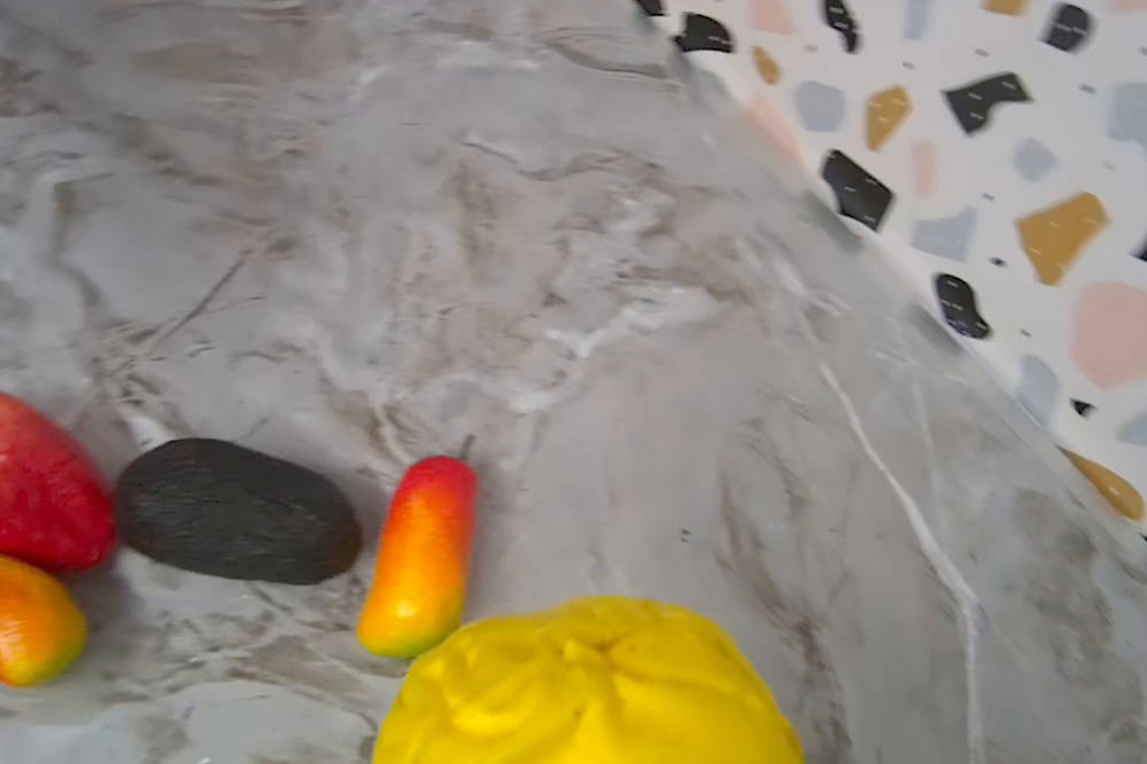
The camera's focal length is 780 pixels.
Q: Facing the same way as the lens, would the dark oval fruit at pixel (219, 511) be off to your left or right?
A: left
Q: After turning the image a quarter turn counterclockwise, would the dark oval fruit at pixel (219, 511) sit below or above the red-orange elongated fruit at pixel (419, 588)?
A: below
